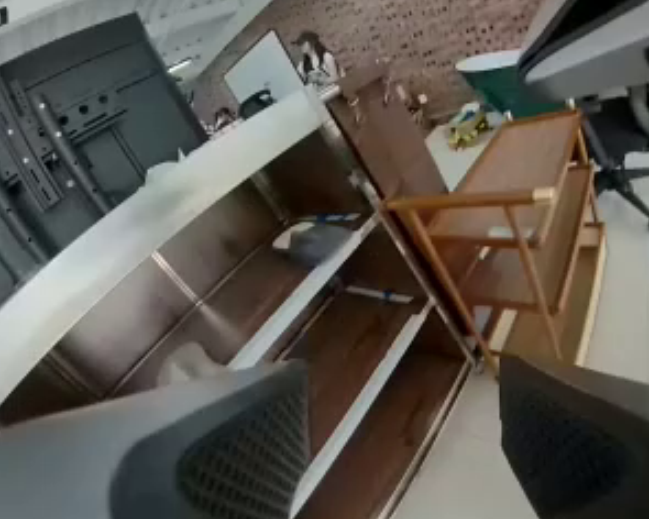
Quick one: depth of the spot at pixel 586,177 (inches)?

33.4 in.

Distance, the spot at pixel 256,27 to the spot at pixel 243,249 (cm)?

474.6 cm.

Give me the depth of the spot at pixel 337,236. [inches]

27.3 in.

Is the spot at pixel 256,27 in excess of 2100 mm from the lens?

Yes.

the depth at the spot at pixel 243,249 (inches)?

39.4 in.

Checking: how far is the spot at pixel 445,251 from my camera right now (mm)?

851 mm.

